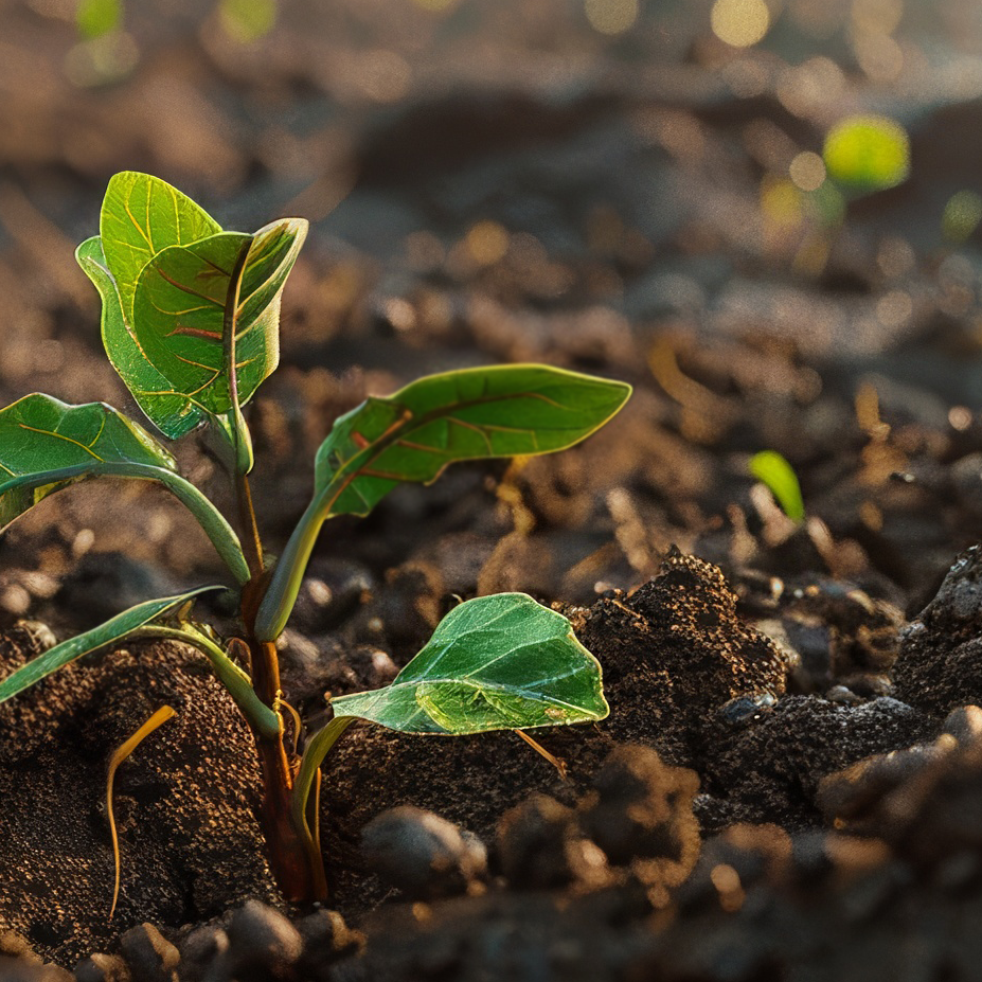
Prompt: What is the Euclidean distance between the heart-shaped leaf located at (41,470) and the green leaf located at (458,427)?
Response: About 6.2 centimetres.

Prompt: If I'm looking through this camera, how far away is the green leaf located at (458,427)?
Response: About 27.3 centimetres.

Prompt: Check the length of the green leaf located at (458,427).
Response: About 4.7 centimetres.

